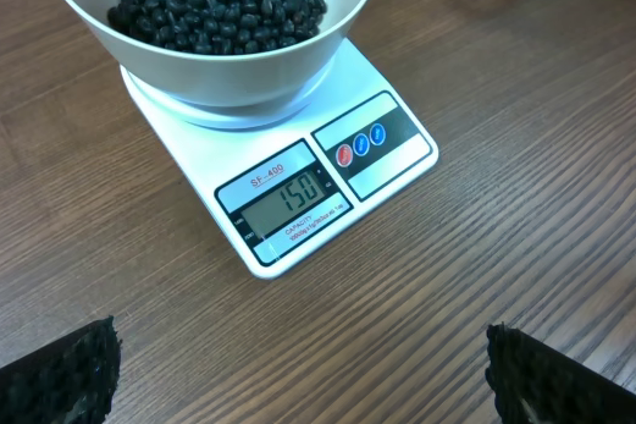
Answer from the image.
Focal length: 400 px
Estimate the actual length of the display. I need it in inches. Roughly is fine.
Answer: About 2 inches, I think.
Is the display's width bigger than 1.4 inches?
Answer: no
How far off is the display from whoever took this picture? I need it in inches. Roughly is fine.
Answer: About 9 inches.
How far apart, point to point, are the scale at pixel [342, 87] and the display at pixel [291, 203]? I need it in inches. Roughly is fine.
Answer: 4 inches
